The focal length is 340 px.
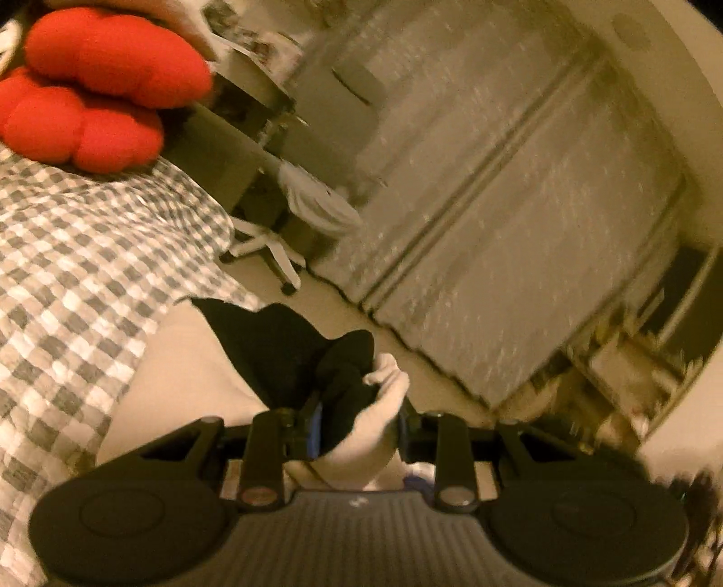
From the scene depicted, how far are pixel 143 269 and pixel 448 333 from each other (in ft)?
5.796

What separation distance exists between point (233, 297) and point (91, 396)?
227 mm

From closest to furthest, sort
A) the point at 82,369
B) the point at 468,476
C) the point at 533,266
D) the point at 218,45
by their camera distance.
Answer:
the point at 468,476 < the point at 82,369 < the point at 218,45 < the point at 533,266

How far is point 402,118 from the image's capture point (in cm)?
152.5

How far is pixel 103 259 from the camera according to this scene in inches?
9.34

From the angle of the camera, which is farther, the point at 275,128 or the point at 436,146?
the point at 436,146

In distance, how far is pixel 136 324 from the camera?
9.02 inches

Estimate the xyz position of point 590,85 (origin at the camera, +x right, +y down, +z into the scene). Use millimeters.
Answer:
(1398, -1397, 1282)

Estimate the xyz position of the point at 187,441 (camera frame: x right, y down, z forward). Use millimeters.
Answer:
(-45, 33, 78)

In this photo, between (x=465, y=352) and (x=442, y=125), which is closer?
(x=442, y=125)

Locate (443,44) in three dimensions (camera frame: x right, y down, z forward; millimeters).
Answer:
(475, -1494, 1347)

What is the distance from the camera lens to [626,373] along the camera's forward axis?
1.595 metres

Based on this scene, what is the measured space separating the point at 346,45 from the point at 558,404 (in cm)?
247.1

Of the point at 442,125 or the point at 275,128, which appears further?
the point at 442,125

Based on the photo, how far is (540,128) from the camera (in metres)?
1.438

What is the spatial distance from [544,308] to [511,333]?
25.8cm

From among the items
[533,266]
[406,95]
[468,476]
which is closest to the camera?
[468,476]

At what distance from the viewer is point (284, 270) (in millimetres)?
1427

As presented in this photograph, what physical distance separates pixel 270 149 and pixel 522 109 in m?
1.353

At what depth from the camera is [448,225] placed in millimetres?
1670

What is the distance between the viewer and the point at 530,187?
1.570m

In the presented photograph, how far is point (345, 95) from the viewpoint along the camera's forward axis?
4.469ft

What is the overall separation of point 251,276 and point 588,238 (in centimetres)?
185.1
